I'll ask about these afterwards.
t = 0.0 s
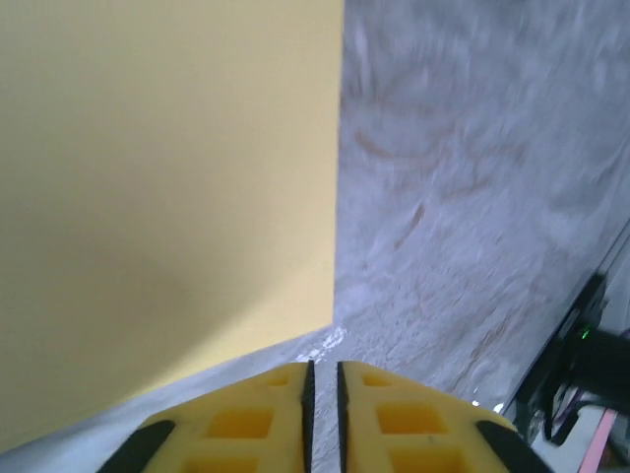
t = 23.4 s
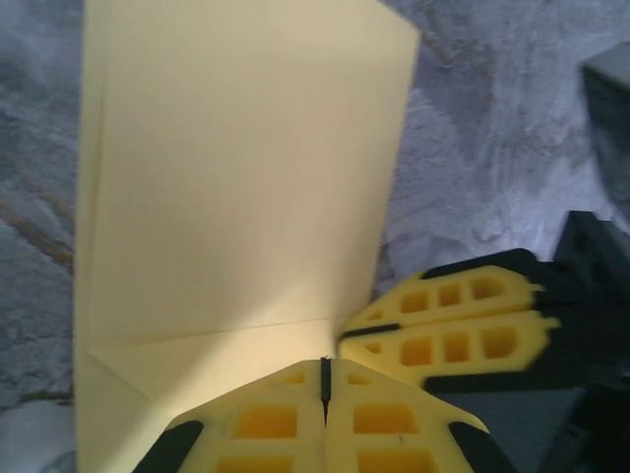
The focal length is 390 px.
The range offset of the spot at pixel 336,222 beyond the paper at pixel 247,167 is 0.028m.
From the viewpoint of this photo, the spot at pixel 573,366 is 0.093m away.
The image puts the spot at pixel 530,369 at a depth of 0.096m.
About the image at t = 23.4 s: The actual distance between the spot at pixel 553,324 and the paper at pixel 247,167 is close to 0.091m.
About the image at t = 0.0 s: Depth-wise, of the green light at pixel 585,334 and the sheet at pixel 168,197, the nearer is the sheet.
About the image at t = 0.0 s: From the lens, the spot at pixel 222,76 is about 0.092m away.
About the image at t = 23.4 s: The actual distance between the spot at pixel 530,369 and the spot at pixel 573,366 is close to 0.009m.
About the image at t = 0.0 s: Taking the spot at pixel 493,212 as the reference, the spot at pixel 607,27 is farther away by 0.063m.
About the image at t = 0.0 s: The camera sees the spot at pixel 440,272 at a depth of 0.182m.
